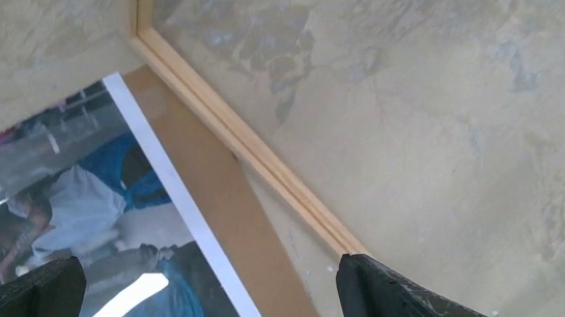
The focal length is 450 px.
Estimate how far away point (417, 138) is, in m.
0.423
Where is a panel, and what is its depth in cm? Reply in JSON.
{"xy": [246, 257], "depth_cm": 39.4}
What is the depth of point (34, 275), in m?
0.120
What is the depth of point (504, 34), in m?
0.442
